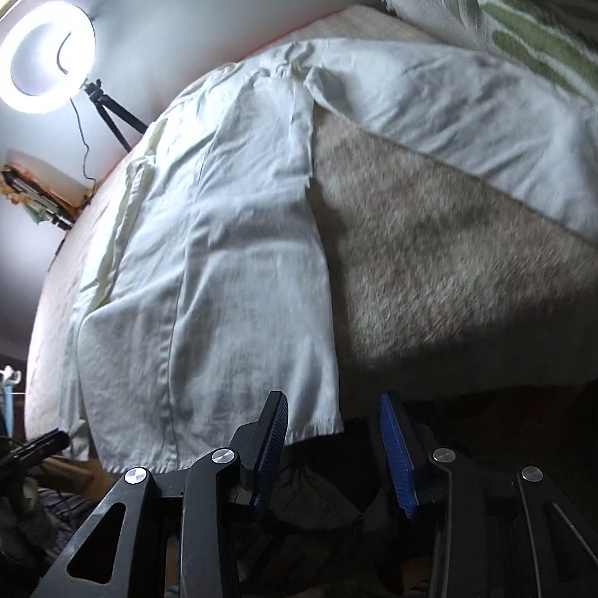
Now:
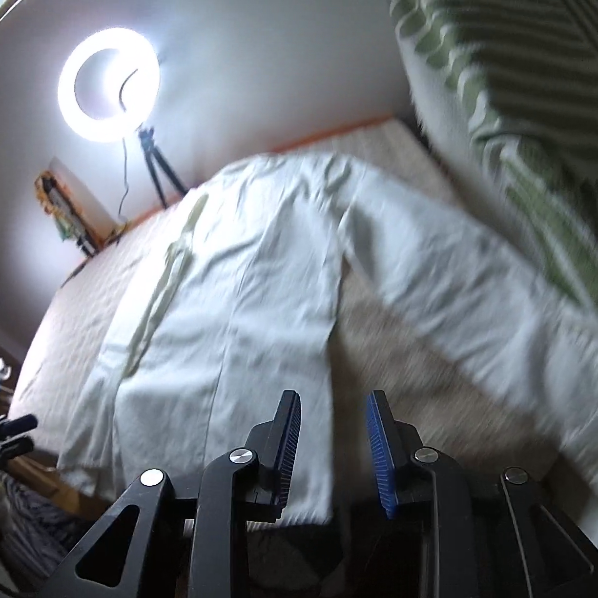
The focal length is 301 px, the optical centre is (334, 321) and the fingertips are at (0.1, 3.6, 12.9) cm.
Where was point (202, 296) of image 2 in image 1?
[165, 203]
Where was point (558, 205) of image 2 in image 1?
[556, 34]
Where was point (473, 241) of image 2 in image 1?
[467, 59]
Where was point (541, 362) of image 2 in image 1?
[597, 167]
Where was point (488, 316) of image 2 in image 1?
[510, 124]
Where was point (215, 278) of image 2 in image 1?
[177, 181]
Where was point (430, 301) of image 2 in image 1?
[431, 119]
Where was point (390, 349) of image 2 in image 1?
[391, 177]
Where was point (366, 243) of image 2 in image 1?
[340, 93]
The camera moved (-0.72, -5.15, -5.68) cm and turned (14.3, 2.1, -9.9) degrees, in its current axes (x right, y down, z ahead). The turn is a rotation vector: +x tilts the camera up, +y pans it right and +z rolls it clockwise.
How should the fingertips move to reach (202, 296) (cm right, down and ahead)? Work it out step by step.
Same point in image 1: (165, 203)
Lens distortion: too large to triangulate
Estimated depth ≈ 31.7 cm
Right of the camera ≈ -14.8 cm
Down from the camera ≈ -2.8 cm
Offset = (right, down, depth) - fingertips = (-14.8, -2.8, 31.7) - (0.1, 3.6, 12.9) = (-14.9, -6.4, 18.8) cm
If I closed now, would that point be between the fingertips? no
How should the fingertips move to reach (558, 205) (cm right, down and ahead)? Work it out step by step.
Same point in image 1: (556, 34)
Lens distortion: too large to triangulate
Estimated depth ≈ 20.5 cm
Right of the camera ≈ 20.7 cm
Down from the camera ≈ -10.7 cm
Offset = (right, down, depth) - fingertips = (20.7, -10.7, 20.5) - (0.1, 3.6, 12.9) = (20.6, -14.3, 7.6) cm
If I closed now, would that point be between the fingertips? no
